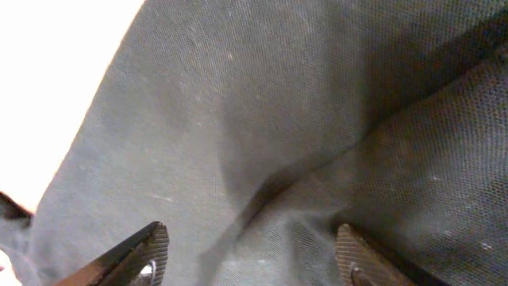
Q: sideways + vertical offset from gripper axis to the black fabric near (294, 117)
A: right: 18 mm, up: 36 mm
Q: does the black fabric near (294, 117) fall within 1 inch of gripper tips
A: no
